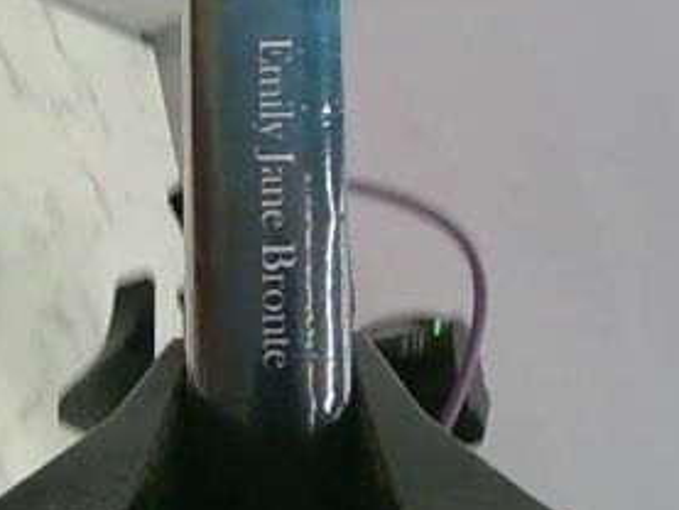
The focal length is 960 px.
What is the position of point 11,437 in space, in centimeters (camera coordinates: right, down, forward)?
(-25.8, 14.3, 74.1)

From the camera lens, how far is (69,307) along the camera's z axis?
852 millimetres

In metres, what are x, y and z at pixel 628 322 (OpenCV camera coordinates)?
(0.275, 0.064, 0.940)

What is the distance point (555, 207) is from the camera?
0.970 metres

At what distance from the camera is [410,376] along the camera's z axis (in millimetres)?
514

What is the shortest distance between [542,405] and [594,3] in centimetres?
40.2

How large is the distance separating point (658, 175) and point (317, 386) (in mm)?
882

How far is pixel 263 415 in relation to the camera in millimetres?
112

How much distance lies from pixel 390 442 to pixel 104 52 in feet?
3.248

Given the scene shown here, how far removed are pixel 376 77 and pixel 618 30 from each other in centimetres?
25.5

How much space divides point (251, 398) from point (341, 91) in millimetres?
38

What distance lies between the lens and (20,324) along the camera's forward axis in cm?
78.6

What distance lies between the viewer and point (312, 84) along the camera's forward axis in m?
0.114

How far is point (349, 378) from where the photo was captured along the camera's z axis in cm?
11.6

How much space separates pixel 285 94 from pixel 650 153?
2.896 ft

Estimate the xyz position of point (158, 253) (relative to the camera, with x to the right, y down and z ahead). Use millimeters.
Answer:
(-193, -2, 1010)

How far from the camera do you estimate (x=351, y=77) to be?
105.9 centimetres

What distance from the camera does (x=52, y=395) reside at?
31.49 inches
